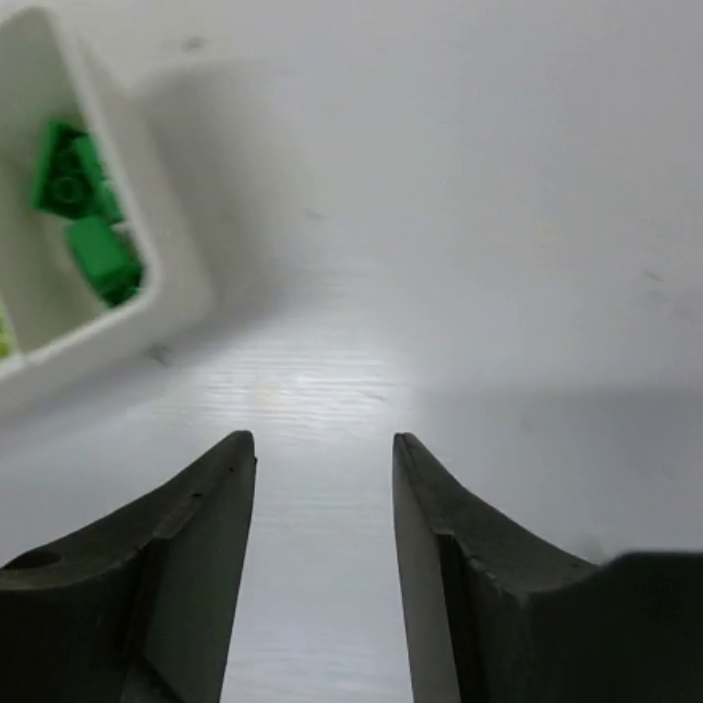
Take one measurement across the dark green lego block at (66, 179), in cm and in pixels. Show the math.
Actual size: about 4.7 cm
Opposite edges: (61, 216), (74, 127)
Size in pixels = sqrt((74 - 61)^2 + (216 - 127)^2) = 90 px
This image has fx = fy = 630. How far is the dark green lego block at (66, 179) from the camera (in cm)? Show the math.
Distance = focal length * actual size / size in pixels = 630 * 4.7 / 90 = 32.9 cm
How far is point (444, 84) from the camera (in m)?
0.314
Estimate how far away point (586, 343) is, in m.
0.298
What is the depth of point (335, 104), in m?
0.326
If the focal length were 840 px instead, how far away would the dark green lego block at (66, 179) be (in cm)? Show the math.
Distance = focal length * actual size / size in pixels = 840 * 4.7 / 90 = 43.9 cm
